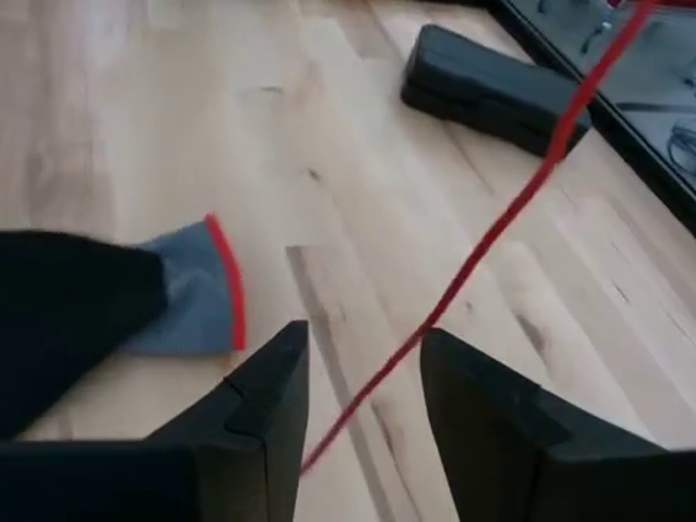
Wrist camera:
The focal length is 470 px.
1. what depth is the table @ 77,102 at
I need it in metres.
0.298 m
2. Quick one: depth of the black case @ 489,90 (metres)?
0.387 m
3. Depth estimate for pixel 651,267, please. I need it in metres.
0.370 m
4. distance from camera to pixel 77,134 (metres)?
0.282 m
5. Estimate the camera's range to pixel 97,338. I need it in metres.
0.198 m
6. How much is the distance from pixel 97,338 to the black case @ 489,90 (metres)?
0.339 m
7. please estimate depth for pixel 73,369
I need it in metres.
0.192 m
